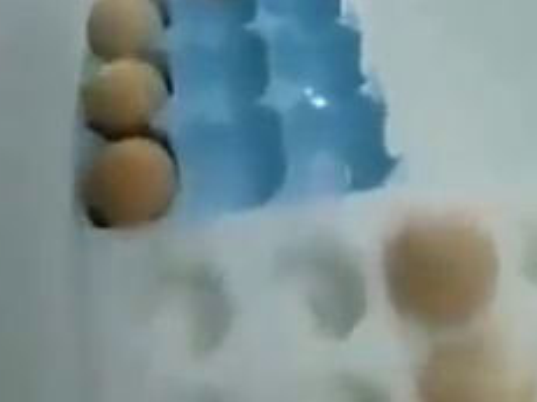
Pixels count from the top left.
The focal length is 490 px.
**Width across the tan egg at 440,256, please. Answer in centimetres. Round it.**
Approximately 4 centimetres.

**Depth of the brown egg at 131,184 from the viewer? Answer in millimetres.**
Approximately 180 millimetres.

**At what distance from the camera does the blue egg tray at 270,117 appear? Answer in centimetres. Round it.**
Approximately 21 centimetres.

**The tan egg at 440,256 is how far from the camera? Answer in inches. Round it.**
Approximately 7 inches.

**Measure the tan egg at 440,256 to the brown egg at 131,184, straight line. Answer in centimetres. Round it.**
Approximately 12 centimetres.

